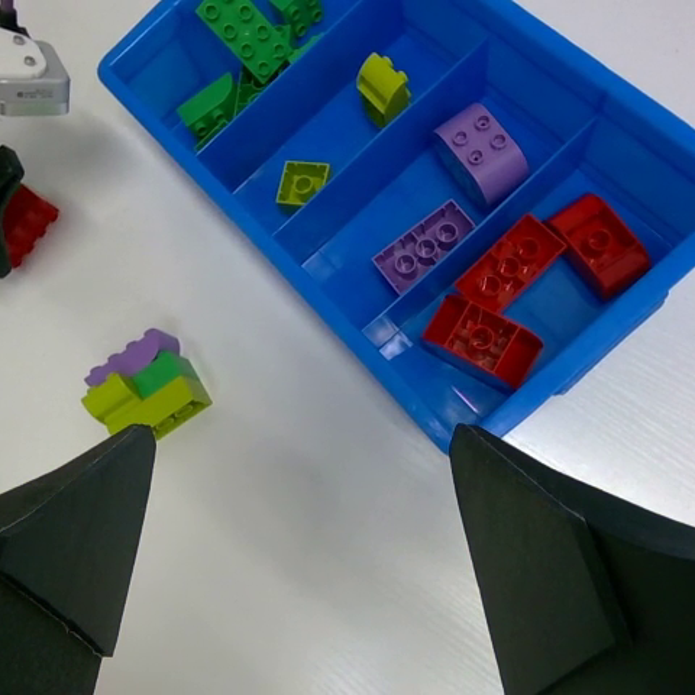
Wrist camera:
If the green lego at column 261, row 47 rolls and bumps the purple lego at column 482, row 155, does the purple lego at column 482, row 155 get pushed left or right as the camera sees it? right
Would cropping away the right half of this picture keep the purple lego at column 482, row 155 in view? no
